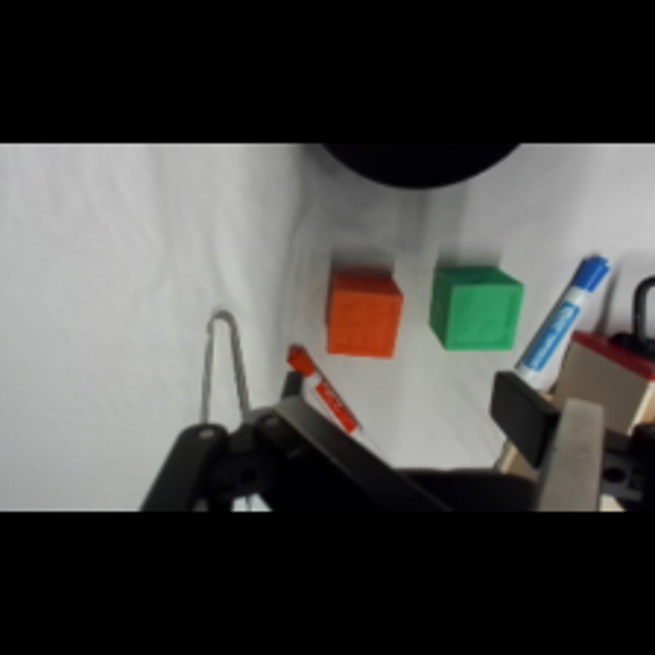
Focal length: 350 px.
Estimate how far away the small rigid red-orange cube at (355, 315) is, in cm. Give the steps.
Actual size ≈ 5.6 cm
Edges: (330, 313), (400, 320)
Apparent size = √((400 − 330)² + (320 − 313)²) = 70 px
Depth = focal length × actual size ÷ apparent size = 350 × 5.6 ÷ 70 = 28.0 cm
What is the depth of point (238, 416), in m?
0.382
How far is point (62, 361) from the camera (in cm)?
35.5
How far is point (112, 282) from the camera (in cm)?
32.3
